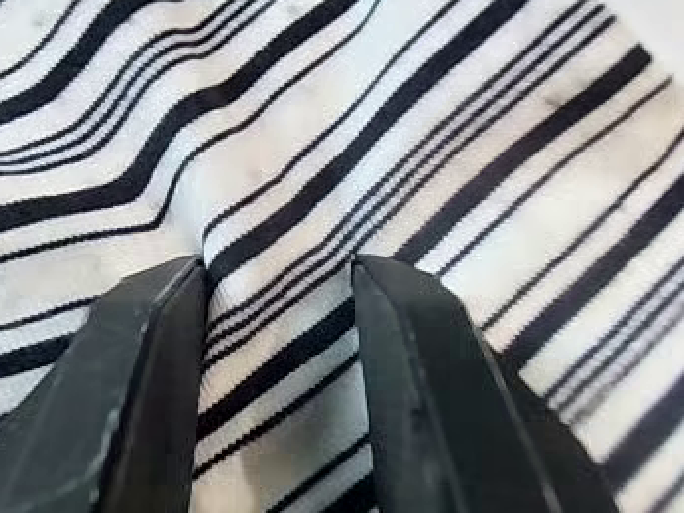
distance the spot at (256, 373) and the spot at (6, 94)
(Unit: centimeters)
7.3
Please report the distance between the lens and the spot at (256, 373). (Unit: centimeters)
9.7
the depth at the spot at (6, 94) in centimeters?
11.0
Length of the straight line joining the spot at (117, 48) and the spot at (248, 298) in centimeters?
5.7
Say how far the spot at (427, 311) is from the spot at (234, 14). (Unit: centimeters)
7.2
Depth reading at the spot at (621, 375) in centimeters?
9.8
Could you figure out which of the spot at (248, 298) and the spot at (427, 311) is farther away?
spot at (248, 298)
